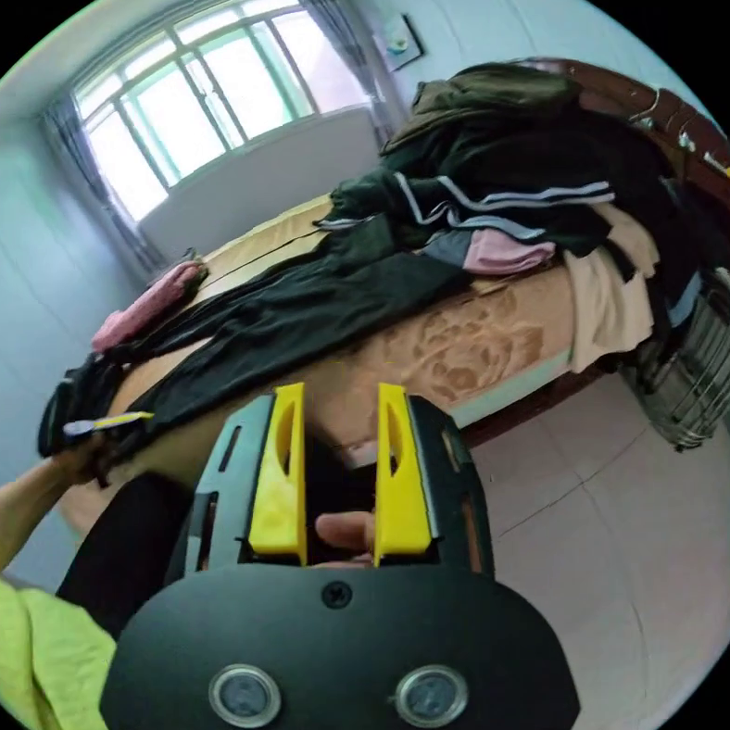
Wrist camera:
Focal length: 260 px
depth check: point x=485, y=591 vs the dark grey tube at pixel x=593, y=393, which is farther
Not found
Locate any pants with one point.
x=286, y=319
